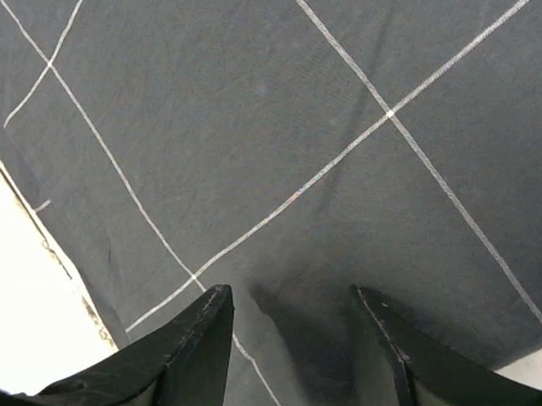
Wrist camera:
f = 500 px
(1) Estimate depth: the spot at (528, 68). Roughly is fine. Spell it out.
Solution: one hundred eleven millimetres
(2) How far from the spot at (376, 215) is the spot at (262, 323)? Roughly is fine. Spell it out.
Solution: fifty-three millimetres
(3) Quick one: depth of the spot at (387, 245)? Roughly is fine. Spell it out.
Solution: one hundred thirty-three millimetres
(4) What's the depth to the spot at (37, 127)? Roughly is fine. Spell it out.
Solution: one hundred ninety-nine millimetres
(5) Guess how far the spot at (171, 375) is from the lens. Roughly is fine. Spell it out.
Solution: seventy-nine millimetres
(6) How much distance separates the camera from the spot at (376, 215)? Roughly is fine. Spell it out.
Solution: one hundred thirty-three millimetres
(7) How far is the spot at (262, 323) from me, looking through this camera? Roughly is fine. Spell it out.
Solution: one hundred fifty-seven millimetres
